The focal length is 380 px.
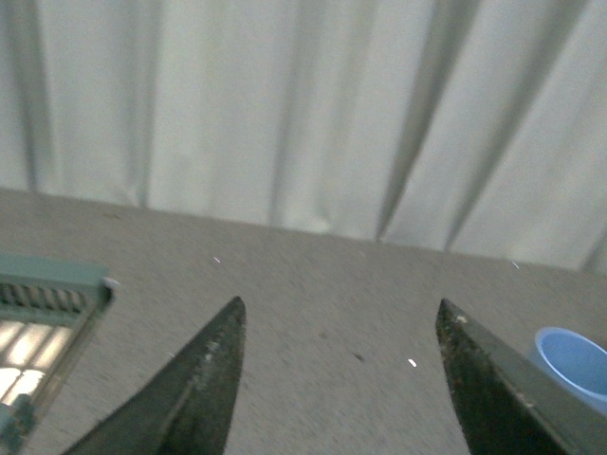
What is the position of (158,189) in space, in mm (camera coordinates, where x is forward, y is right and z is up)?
(633, -242, 74)

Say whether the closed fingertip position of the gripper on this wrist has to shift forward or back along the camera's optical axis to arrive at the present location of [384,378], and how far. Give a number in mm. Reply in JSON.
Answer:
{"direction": "forward", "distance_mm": 306}

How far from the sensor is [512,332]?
48.9 cm

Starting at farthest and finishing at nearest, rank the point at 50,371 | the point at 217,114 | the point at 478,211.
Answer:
the point at 478,211 → the point at 217,114 → the point at 50,371

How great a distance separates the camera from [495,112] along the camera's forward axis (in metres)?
0.547

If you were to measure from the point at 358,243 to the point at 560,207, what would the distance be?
1.122 ft

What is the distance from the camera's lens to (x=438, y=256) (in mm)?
606

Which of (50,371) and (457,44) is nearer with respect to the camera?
(50,371)

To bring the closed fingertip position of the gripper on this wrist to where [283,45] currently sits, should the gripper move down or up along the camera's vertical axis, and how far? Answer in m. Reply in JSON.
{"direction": "up", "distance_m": 0.269}

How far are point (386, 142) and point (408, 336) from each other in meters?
0.285

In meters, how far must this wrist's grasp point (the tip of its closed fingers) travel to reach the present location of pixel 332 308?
0.396

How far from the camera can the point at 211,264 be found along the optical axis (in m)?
0.537

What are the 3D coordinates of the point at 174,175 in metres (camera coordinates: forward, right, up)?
(0.618, -0.209, 0.094)

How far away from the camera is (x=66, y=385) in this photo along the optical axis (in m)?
0.368

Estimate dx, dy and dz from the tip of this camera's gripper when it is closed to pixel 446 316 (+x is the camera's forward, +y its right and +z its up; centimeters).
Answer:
(-1.0, 2.5, -0.2)

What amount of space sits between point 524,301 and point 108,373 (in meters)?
0.543

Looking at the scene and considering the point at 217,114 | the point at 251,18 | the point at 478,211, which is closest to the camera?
the point at 251,18

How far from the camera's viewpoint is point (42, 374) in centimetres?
37.4

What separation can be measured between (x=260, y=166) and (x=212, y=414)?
1.793 ft

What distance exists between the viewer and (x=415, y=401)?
38.9cm

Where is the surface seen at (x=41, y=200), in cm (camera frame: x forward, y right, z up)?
(63.2, -44.1, 5.5)

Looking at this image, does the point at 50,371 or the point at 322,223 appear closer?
the point at 50,371

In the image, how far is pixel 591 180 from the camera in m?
0.596

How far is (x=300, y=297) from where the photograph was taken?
0.500m

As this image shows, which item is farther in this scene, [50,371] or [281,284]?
[281,284]

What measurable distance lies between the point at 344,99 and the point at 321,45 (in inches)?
3.12

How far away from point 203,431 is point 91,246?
1.822 ft
